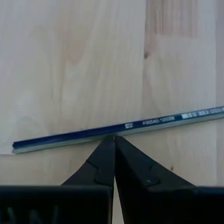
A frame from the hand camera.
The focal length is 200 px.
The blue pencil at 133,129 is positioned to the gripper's right.
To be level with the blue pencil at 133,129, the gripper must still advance 7 millimetres.
